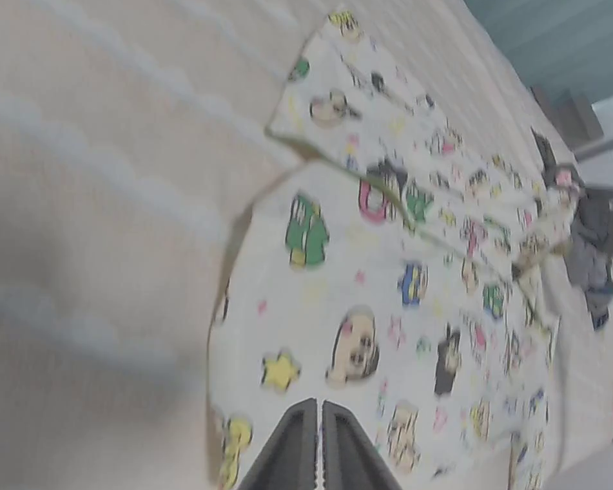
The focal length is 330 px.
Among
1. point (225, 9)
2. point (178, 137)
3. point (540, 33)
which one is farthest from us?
point (540, 33)

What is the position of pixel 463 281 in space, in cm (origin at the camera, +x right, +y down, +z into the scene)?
(16.2, 3.8, 32.5)

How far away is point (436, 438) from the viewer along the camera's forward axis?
0.782 feet

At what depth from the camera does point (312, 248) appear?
201 millimetres

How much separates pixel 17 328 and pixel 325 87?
26.6 centimetres

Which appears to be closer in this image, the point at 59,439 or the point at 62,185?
the point at 59,439

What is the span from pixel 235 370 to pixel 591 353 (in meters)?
1.077

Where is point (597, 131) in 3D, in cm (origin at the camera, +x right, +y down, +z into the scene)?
(172.2, -66.6, 150.1)

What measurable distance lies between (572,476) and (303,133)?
178.1 cm

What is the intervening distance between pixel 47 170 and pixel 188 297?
0.093 m

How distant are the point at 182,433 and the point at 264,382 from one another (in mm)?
48

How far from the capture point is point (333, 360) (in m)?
0.185

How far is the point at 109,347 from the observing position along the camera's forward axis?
13.1 cm

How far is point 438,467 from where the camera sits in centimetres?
23.4

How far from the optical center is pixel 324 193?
221mm

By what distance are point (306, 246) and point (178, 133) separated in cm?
10.1

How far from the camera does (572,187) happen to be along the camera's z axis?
79.3 cm

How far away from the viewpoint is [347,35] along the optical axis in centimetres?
32.1

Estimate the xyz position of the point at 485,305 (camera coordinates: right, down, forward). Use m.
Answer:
(0.202, 0.070, 0.346)

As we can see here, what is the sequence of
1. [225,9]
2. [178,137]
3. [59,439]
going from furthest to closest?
[225,9], [178,137], [59,439]

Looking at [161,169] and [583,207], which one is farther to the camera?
[583,207]

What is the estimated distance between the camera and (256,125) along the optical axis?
0.717ft
